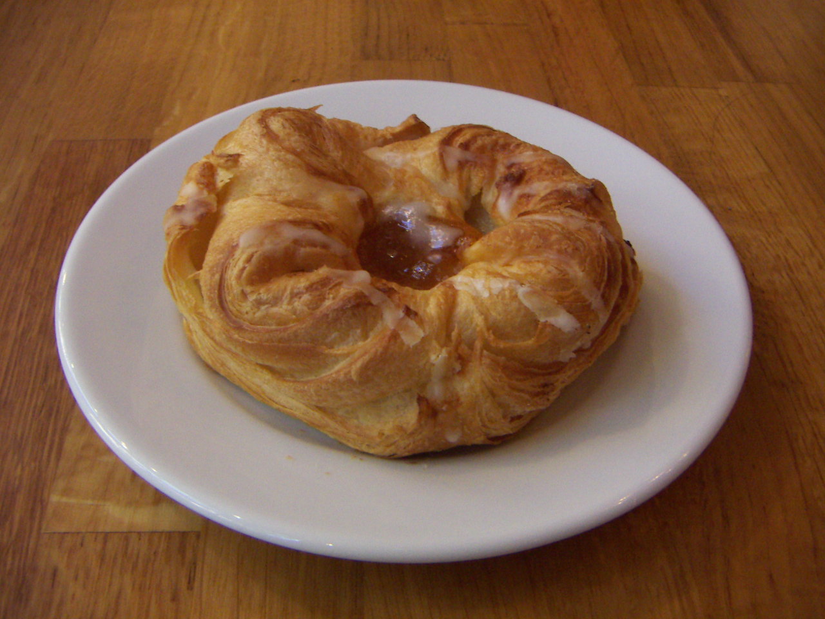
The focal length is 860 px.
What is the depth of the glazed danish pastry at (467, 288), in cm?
22.4
